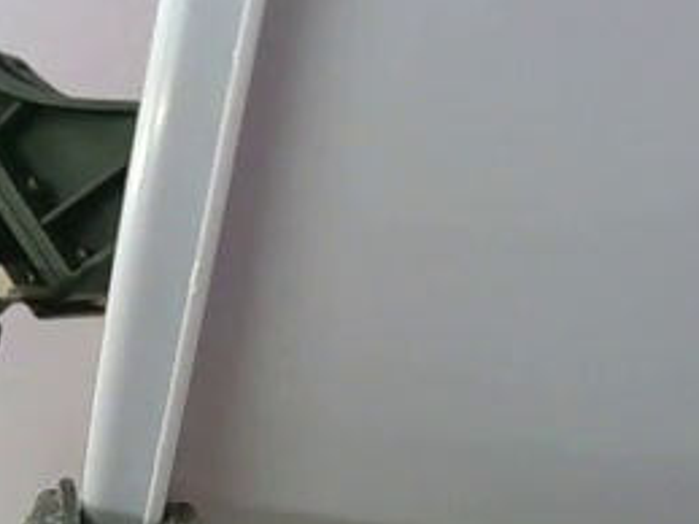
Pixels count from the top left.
How far does the camera sit from the spot at pixel (x=322, y=266)? 13 cm
How far does the camera sit from the spot at pixel (x=635, y=58)? 14 cm
How far does the camera sit from the spot at pixel (x=195, y=212)? 11 cm
How far does the camera sit from the spot at pixel (x=500, y=317)? 14 cm
How far does the camera sit from the spot at pixel (x=171, y=114)? 11 cm
How far does the camera sit from the spot at pixel (x=476, y=217)? 13 cm
